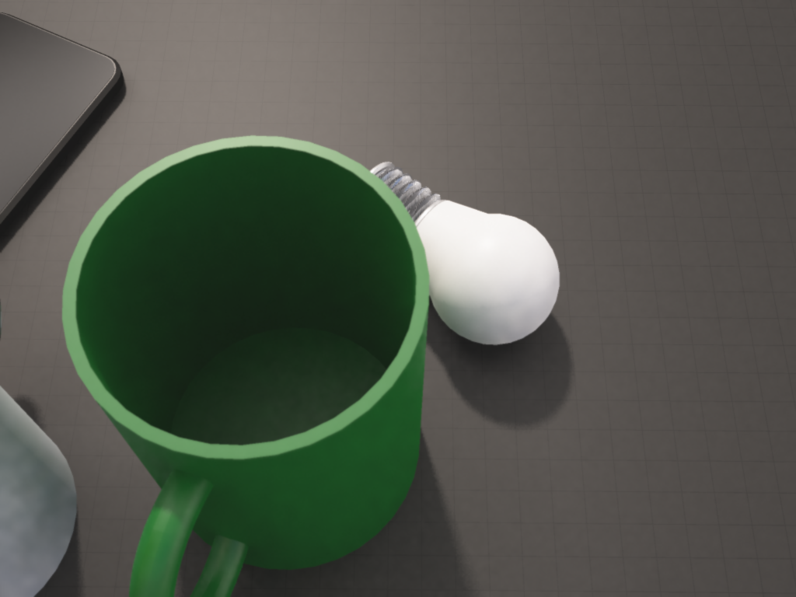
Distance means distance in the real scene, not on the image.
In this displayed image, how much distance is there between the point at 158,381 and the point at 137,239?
0.06 metres

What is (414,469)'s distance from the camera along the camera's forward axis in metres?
0.30

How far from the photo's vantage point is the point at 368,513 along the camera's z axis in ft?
0.90

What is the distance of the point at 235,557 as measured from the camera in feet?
0.88

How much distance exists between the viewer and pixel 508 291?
0.976ft

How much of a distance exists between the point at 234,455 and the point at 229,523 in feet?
0.19

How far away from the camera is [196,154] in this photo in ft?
0.78

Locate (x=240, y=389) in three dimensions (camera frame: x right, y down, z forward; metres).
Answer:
(-0.052, 0.030, 0.319)

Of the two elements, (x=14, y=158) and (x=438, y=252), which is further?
(x=14, y=158)

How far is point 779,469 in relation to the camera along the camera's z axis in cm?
31.0

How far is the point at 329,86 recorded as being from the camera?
1.255ft

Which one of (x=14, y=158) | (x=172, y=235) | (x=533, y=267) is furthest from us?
(x=14, y=158)

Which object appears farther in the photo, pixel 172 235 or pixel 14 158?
pixel 14 158

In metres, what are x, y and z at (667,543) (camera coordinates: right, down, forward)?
(0.083, 0.076, 0.299)

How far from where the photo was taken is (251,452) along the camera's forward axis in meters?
0.20

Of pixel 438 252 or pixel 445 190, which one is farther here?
pixel 445 190

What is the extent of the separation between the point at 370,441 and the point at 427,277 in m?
0.04

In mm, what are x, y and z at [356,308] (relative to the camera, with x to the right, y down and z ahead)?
(-13, 3, 302)

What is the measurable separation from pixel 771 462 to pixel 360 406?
168 mm

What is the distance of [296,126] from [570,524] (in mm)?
180

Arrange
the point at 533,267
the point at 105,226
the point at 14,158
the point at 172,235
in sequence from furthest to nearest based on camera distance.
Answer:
the point at 14,158 > the point at 533,267 > the point at 172,235 > the point at 105,226

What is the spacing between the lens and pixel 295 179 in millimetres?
249

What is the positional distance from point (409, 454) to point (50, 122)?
195mm
